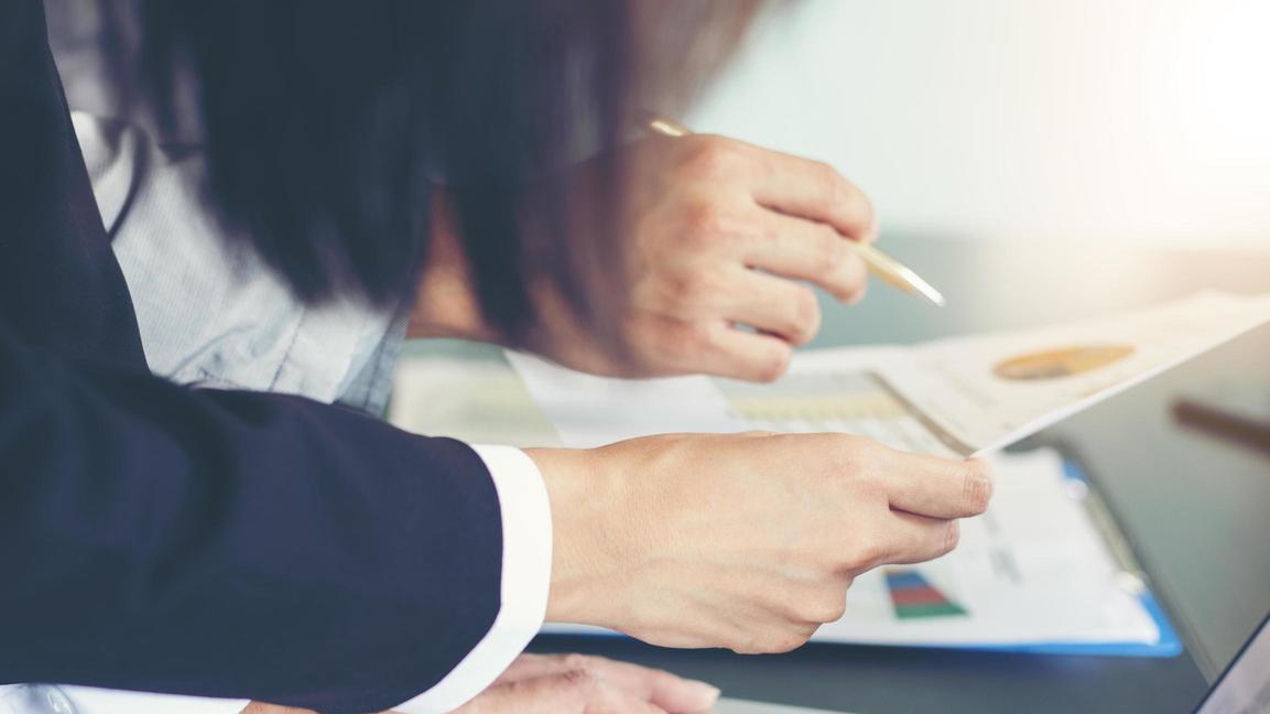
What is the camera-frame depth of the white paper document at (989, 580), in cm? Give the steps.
Edges: (812, 635), (1177, 647)
True size across the line of sight ≈ 20.8 cm
Size in pixels = sqrt((1177 - 812)^2 + (647 - 635)^2) = 365 px
Focal length ≈ 1360 px
Distance from the camera = focal length * true size / size in pixels = 1360 * 20.8 / 365 = 77.5 cm
